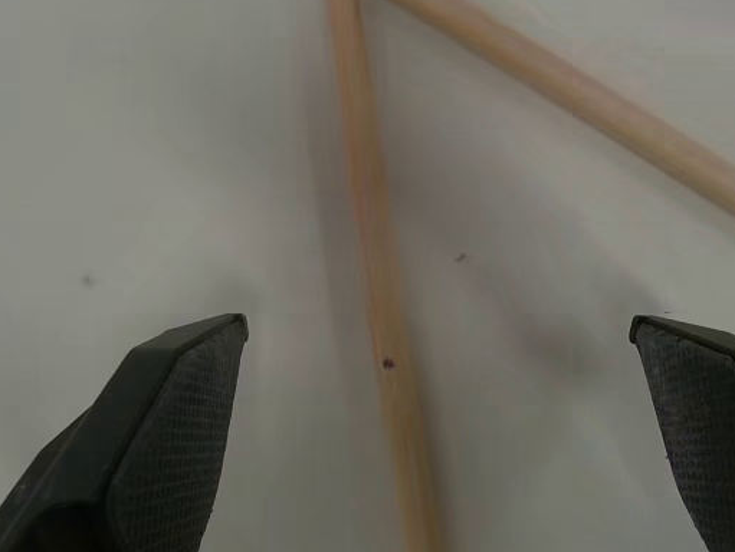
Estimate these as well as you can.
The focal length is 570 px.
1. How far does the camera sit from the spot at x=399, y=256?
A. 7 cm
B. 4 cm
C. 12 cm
C
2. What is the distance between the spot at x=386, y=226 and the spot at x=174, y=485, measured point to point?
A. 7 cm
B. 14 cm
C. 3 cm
A
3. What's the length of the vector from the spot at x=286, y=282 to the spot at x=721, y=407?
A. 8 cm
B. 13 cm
A
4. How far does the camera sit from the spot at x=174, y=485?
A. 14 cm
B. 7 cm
B
